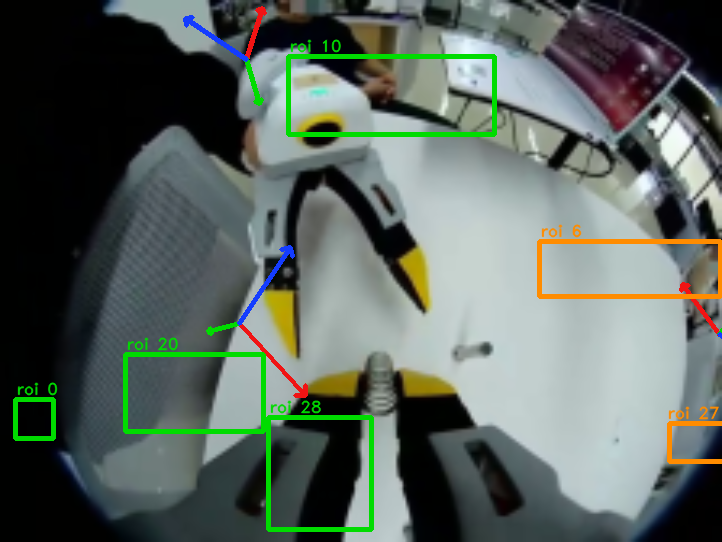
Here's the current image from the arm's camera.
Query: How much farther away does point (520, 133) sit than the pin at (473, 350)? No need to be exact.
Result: Approximately 51 inches.
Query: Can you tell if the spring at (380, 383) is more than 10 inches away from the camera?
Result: No.
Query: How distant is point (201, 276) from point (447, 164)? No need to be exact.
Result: Approximately 14 inches.
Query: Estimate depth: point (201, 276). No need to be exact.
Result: Approximately 8 inches.
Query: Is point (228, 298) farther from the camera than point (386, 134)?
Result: No.
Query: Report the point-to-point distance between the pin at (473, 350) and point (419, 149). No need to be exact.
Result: Approximately 11 inches.
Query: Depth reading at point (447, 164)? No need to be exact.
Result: Approximately 13 inches.
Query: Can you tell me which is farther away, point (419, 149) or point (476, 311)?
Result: Point (419, 149).
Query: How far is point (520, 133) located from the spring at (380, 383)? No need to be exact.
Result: Approximately 85 inches.
